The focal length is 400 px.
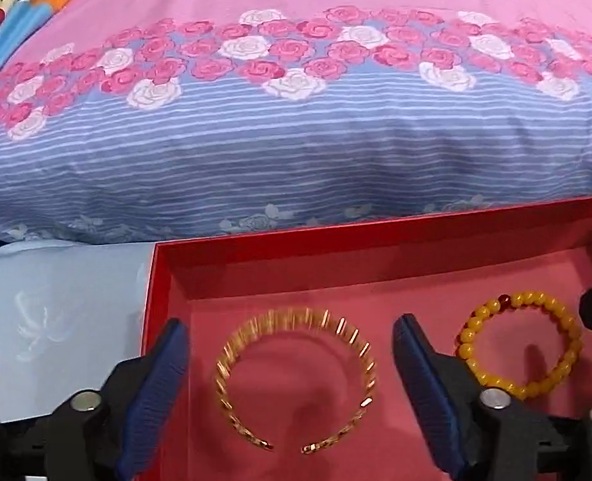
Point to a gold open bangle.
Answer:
(294, 381)

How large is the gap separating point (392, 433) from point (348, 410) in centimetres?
2.2

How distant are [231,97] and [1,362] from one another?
8.48 inches

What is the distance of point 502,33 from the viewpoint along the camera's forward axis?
0.914ft

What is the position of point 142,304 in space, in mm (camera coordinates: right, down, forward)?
(-81, 35, 196)

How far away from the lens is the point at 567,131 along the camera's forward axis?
217 millimetres

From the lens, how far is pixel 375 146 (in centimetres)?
22.4

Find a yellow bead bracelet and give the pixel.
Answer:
(522, 347)

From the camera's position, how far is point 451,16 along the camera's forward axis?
295 millimetres

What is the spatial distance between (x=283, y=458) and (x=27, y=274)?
190 millimetres

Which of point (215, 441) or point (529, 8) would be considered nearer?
point (215, 441)

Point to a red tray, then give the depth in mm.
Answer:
(416, 250), 176 mm

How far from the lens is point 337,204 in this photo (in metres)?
0.25

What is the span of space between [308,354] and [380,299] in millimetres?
44

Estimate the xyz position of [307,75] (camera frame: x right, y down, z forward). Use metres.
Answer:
(0.008, -0.106, 0.240)

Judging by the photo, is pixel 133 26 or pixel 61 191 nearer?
pixel 61 191

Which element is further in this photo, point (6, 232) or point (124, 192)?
point (6, 232)

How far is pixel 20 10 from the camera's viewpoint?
0.32 meters

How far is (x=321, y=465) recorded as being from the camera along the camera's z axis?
147 mm

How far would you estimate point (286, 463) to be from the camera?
14.8 centimetres
